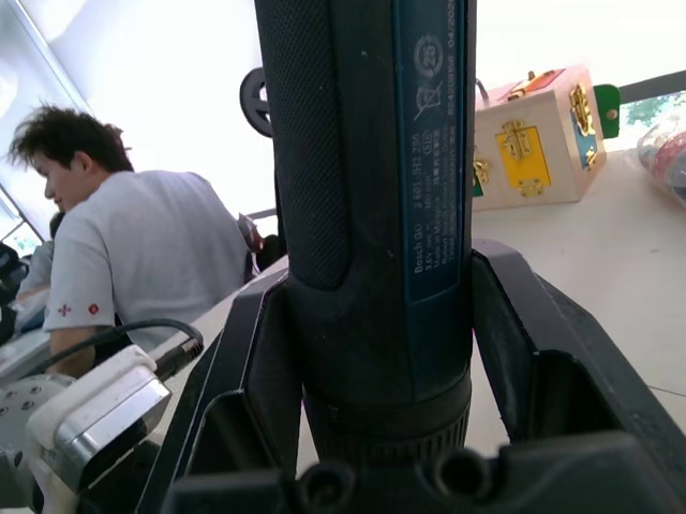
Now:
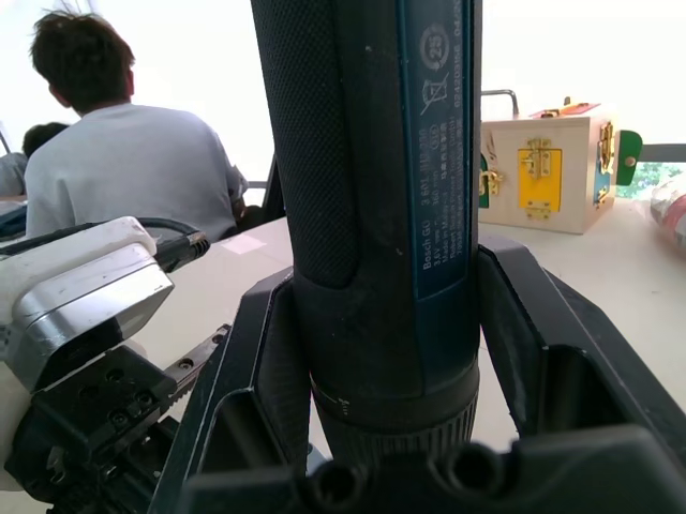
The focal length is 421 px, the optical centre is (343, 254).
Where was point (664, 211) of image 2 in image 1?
[651, 162]
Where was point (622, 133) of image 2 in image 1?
[595, 89]
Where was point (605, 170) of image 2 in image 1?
[586, 133]
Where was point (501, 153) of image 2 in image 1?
[480, 143]
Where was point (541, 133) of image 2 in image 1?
[512, 115]
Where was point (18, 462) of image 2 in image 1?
out of view
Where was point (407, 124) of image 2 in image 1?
on the gripper
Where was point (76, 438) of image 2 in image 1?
out of view
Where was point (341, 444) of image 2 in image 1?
on the gripper
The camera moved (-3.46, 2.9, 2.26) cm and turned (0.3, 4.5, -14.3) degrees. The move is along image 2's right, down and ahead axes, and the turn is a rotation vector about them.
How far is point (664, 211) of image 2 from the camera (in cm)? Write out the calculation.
In image 1: (651, 162)
Lens distortion: small
With the camera's turn undone = (651, 162) rotated by (-0.3, -4.5, 14.3) degrees = (615, 240)
Disparity in x = 615 - 664 = -49 px
Pixels from centre = 615 - 343 = 272 px
Depth = (focal length * move right - pixels from centre * move ahead) / disparity = (421 * (-3.46) - 272 * 2.26) / (-49) = (-1456.66 - 614.72) / (-49) = -2071.38 / (-49) = 42.3 cm
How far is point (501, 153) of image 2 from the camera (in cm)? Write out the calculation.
In image 1: (480, 143)
Lens distortion: small
With the camera's turn undone = (480, 143) rotated by (-0.3, -4.5, 14.3) degrees = (467, 180)
Disparity in x = 467 - 501 = -34 px
Pixels from centre = 467 - 343 = 124 px
Depth = (focal length * move right - pixels from centre * move ahead) / disparity = (421 * (-3.46) - 124 * 2.26) / (-34) = (-1456.66 - 280.24) / (-34) = -1736.9 / (-34) = 51.1 cm
